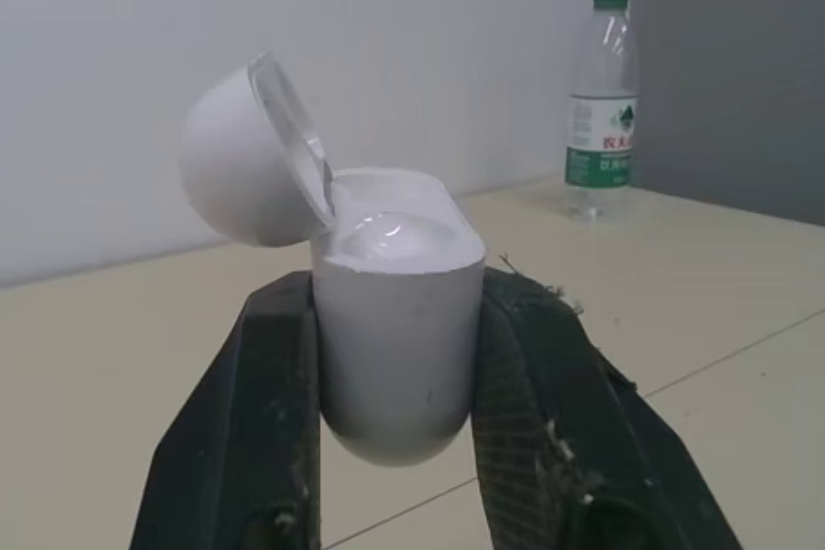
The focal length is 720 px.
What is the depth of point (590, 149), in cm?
73.3
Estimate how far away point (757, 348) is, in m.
0.459
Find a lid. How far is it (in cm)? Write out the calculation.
Pixel: (256, 174)
Opposite edges: (214, 88), (291, 244)
Size in pixels = √((291 - 214)² + (244 - 88)²) = 174 px
Physical size ≈ 2.0 cm
Depth = focal length × physical size / size in pixels = 720 × 2.0 / 174 = 8.3 cm
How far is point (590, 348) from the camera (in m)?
0.073
